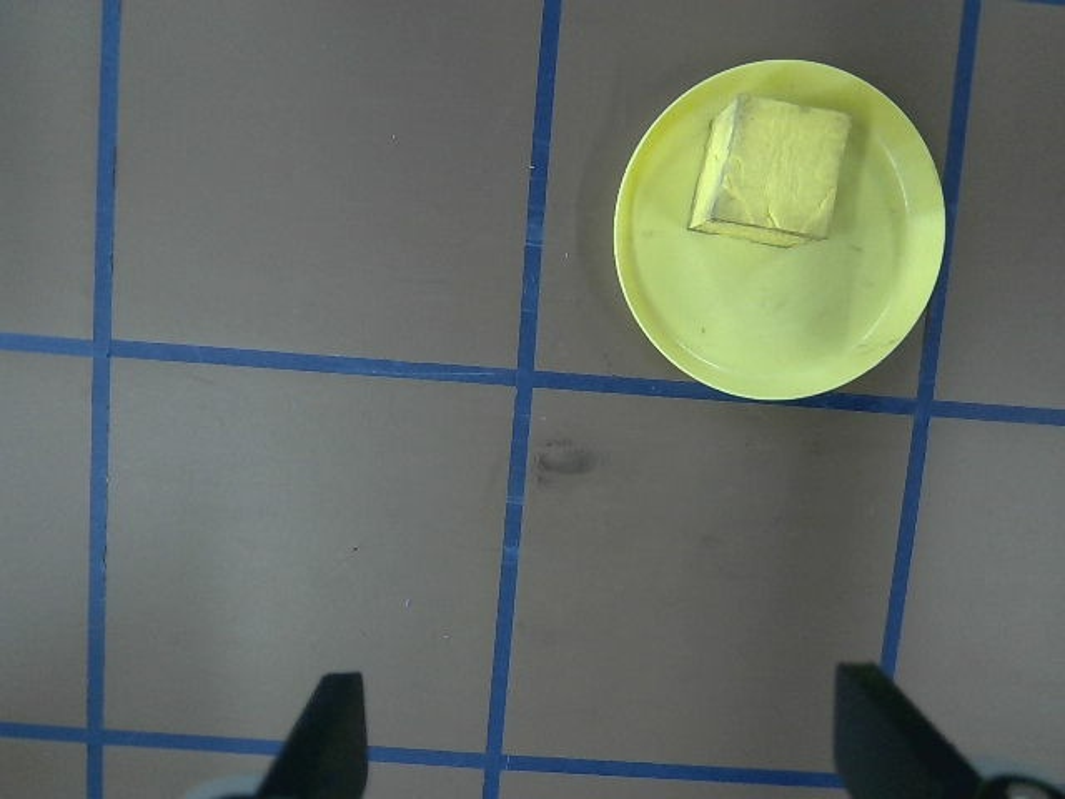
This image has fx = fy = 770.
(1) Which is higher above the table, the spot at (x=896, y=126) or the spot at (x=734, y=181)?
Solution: spot at (x=734, y=181)
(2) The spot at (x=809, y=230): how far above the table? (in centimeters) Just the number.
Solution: 6.0
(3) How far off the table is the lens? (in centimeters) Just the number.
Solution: 44.7
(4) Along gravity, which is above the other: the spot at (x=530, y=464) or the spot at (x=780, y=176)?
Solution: spot at (x=780, y=176)
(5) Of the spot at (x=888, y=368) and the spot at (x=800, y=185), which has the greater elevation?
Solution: spot at (x=800, y=185)
